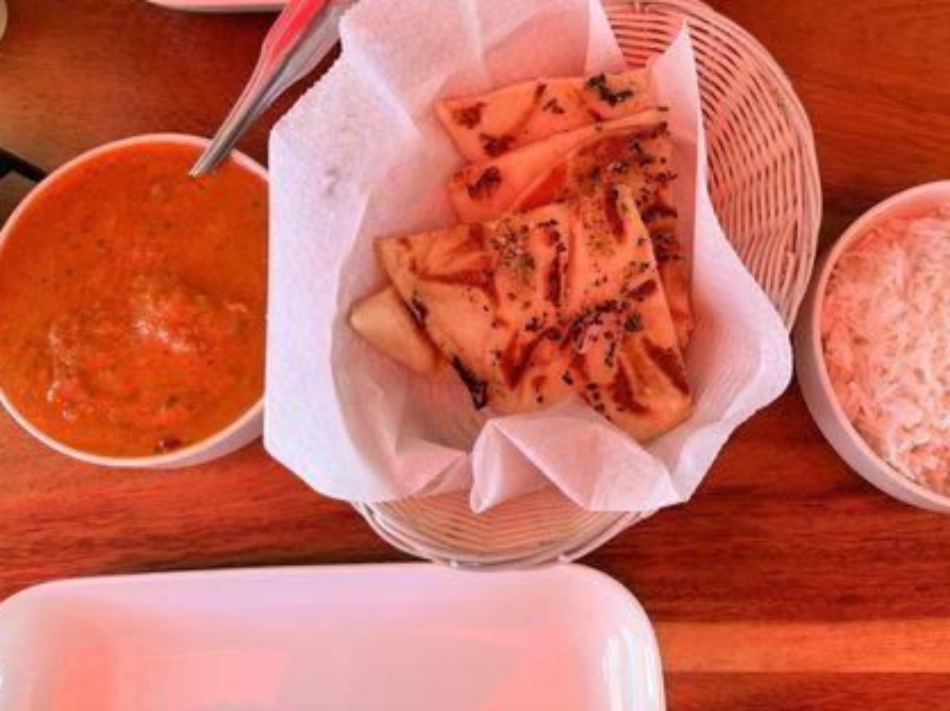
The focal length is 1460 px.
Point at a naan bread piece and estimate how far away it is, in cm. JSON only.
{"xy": [551, 310], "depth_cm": 53.9}
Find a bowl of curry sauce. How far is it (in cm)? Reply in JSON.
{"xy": [132, 305], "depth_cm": 54.3}
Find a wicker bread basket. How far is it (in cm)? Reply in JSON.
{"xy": [751, 221], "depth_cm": 55.0}
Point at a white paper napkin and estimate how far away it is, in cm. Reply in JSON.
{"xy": [398, 189], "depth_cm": 54.8}
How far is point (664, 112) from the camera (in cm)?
55.1
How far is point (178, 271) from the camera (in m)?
0.548
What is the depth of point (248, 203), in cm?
54.9
